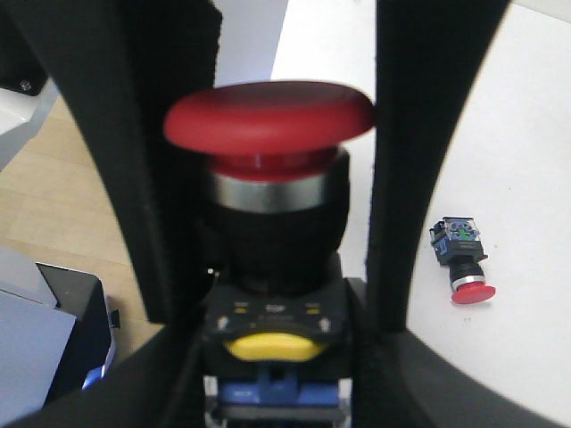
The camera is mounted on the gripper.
depth reading for the table at (526, 178) = 48.3 cm
the spot at pixel (266, 211) distance from lens = 7.7 cm
far object the spot at pixel (492, 127) vs the spot at pixel (396, 248) = The spot at pixel (492, 127)
measured depth of the spot at pixel (410, 201) = 7.3 cm
the spot at pixel (260, 259) depth = 8.3 cm
